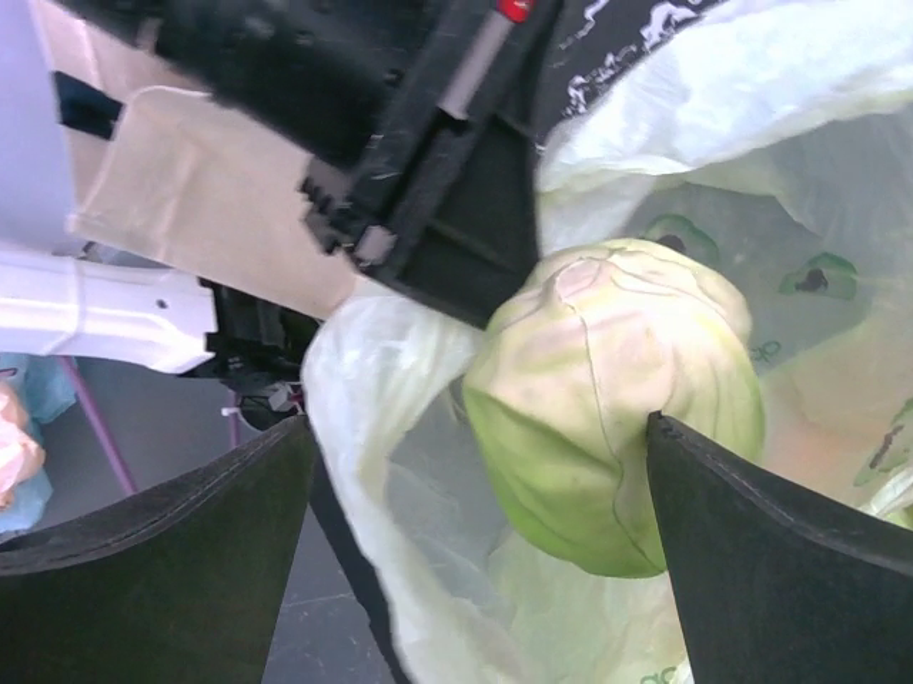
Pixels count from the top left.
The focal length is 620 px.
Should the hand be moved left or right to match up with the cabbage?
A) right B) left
A
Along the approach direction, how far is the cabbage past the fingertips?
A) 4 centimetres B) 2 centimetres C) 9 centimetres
B
